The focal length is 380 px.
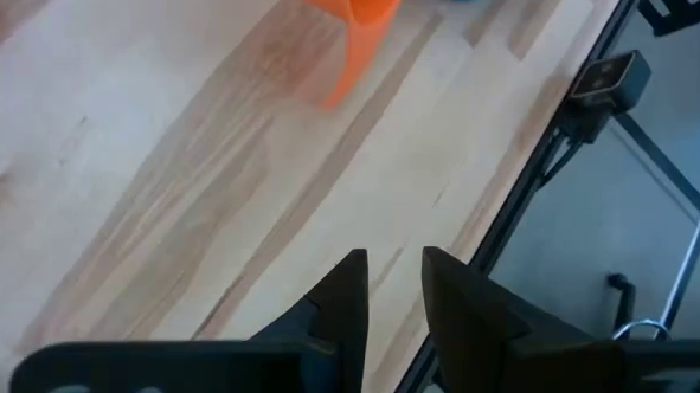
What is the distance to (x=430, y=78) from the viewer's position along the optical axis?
0.31 m

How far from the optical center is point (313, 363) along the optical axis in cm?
3.9

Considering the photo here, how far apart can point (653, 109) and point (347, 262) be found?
1.89 m

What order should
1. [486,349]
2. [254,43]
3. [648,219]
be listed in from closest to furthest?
1. [486,349]
2. [254,43]
3. [648,219]

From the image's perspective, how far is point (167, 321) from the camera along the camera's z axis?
0.23m

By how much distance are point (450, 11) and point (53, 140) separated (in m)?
0.30

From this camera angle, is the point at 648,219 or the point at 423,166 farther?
the point at 648,219

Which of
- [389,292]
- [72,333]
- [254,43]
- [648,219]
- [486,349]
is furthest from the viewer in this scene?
[648,219]

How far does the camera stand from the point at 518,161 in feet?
1.14

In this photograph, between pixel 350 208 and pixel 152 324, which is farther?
pixel 350 208

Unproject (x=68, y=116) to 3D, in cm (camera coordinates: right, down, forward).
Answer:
(-15.9, -4.5, 21.7)

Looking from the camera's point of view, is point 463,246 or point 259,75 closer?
point 259,75

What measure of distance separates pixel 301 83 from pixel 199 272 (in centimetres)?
14.4

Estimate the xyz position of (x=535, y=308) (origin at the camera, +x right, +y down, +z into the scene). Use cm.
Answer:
(3.5, 2.1, 7.1)

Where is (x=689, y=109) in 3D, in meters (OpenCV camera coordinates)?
(1.455, -0.373, 1.593)

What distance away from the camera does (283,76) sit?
0.27 meters

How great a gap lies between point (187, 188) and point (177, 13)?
110 mm

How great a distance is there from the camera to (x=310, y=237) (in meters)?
0.27

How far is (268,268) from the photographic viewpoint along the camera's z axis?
0.26 metres

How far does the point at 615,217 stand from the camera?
1.43 meters

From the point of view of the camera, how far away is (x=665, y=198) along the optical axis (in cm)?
156.8

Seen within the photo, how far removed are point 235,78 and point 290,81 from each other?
37mm

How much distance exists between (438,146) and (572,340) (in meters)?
0.27
